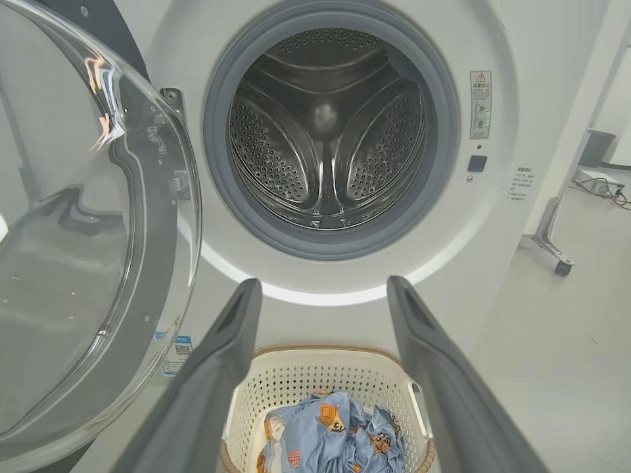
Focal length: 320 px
Estimate how far the spot at pixel x=629, y=87 lies from the spot at pixel x=574, y=22 in the physical scene.
[A] 317.5 cm [B] 499.3 cm
A
Estimate how far the spot at pixel x=507, y=194 lies from the spot at pixel x=385, y=434 in the physical scene.
[A] 58.2 cm [B] 39.4 cm
B
Estimate how far the spot at pixel x=244, y=236 lies from the spot at pixel x=213, y=53 in the physical scene.
[A] 42.7 cm [B] 24.0 cm
B
Need the camera-distance difference: the spot at pixel x=386, y=349 minus the spot at pixel x=244, y=236.
[A] 7.7 cm [B] 1.7 cm [C] 3.7 cm
A
